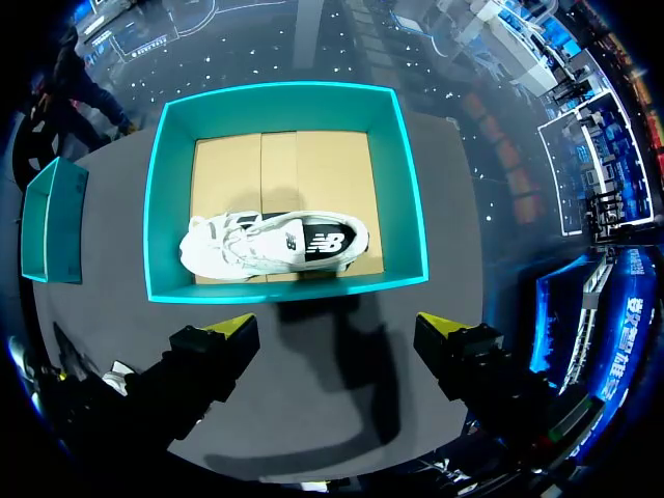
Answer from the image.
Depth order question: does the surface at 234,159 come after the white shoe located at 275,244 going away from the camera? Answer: yes
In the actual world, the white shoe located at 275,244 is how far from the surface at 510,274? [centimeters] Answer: 176.4 cm
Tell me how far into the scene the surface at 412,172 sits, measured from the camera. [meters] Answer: 0.278 m
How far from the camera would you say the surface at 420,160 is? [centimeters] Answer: 44.6 cm
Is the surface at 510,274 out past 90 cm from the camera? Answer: yes
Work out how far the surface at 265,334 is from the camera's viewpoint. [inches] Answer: 13.9 in
